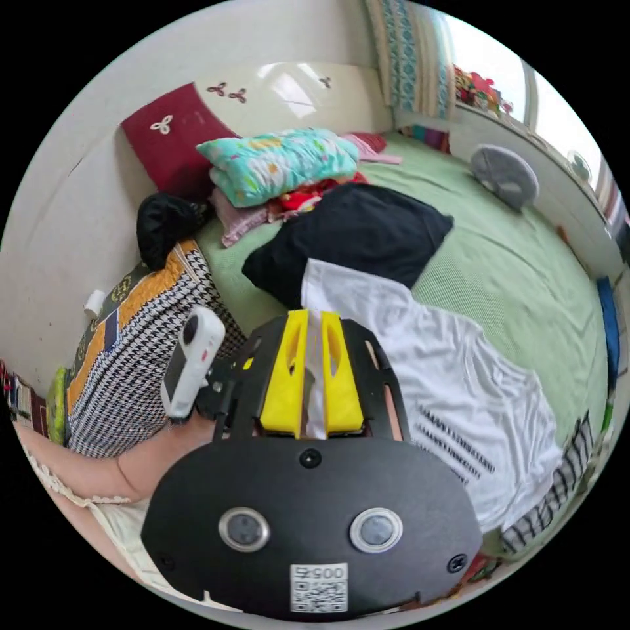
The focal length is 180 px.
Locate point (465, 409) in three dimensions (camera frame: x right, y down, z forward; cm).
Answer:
(27.8, 17.3, 24.7)

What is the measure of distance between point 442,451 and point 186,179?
1073mm

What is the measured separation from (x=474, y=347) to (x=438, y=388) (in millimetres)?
118

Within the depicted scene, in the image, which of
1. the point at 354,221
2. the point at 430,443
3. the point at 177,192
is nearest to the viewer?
the point at 430,443

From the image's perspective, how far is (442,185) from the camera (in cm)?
56.3

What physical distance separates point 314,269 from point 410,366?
0.244 metres

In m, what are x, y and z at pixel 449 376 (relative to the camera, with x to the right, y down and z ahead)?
(0.253, 0.114, 0.285)

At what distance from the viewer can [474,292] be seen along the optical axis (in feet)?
1.113

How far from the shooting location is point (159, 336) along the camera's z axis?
46.6cm

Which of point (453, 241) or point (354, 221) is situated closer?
point (354, 221)

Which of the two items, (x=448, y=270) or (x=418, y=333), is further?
(x=448, y=270)

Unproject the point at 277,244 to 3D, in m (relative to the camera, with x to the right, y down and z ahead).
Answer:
(-0.072, -0.133, 0.318)

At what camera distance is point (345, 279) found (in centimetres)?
30.2

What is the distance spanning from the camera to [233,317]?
46.7 centimetres

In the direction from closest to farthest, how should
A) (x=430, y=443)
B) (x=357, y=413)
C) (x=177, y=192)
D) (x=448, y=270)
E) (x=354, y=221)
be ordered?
(x=357, y=413)
(x=430, y=443)
(x=354, y=221)
(x=448, y=270)
(x=177, y=192)

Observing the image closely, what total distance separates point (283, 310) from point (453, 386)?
37.7cm

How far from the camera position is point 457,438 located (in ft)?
0.737

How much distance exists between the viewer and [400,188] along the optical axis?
56.7 centimetres

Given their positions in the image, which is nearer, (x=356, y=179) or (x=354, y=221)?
(x=354, y=221)

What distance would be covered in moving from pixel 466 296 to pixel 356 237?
0.293 m

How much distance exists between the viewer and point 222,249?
1.620 ft

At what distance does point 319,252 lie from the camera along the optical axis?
1.012 feet

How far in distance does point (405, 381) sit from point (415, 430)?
9.0 cm
